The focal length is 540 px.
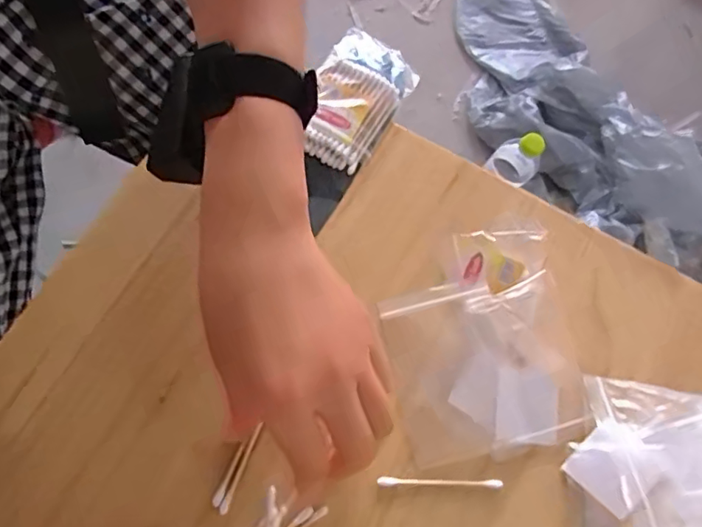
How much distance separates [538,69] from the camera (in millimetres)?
1032

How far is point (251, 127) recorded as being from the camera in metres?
0.25

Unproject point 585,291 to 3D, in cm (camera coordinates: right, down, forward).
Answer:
(15.1, 1.8, 35.7)

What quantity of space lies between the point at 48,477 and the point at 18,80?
0.27 metres

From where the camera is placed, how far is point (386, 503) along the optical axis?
0.30 meters

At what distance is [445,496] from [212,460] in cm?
13.3

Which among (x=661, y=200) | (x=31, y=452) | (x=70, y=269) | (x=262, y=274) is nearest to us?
(x=262, y=274)

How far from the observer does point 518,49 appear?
3.496 feet

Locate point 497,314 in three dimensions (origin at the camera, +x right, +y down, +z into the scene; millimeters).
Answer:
(89, 31, 336)

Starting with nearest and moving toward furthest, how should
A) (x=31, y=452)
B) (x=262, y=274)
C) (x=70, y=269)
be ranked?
1. (x=262, y=274)
2. (x=31, y=452)
3. (x=70, y=269)

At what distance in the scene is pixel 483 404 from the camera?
32.2 centimetres

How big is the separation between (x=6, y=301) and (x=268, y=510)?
10.59 inches

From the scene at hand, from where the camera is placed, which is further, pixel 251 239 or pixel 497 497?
pixel 497 497

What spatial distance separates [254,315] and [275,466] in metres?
0.11

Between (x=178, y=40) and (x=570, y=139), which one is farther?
(x=570, y=139)

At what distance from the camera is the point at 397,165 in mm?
377

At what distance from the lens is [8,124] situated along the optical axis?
1.309 feet

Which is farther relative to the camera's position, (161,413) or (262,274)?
(161,413)

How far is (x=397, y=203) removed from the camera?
1.212 feet

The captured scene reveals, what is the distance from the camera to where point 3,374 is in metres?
0.30

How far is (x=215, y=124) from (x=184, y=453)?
0.594 feet

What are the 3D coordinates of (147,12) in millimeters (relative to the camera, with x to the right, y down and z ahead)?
(-152, -187, 401)

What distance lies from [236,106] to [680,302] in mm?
310
